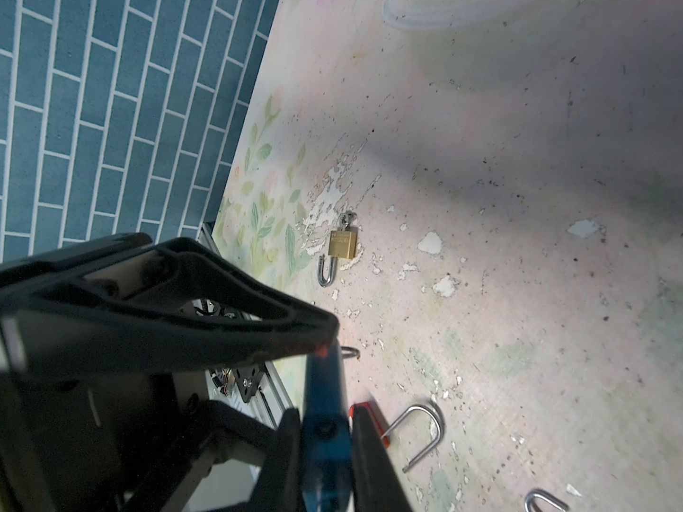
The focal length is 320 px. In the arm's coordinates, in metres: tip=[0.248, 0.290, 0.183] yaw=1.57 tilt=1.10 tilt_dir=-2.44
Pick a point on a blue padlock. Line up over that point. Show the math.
Blue padlock: at (322, 387)
Spot straight below the gripper: (537, 378)
Error right in the image ≈ 0.005 m, after correcting for the viewing angle (in raw pixels, the point is left of the landing spot)
Error up in the image ≈ 0.010 m, after correcting for the viewing angle (in raw pixels, the point is below the landing spot)
Image right, in the arm's axes = (cos(yaw), sin(yaw)) = (cos(1.57), sin(1.57)) = (0.001, 1.000)
Image up, in the arm's axes = (-sin(yaw), cos(yaw)) = (-1.000, 0.001)
Move = error right × image right + error up × image up = 0.005 × (0.001, 1.000) + 0.010 × (-1.000, 0.001) = (-0.010, 0.005) m
New position = tip + move = (0.248, 0.290) + (-0.010, 0.005) = (0.238, 0.295) m
Distance to move = √((-0.010)² + 0.005²) = 0.011 m
Already lined up (within 0.02 m)? 0.011 < 0.02, so yes
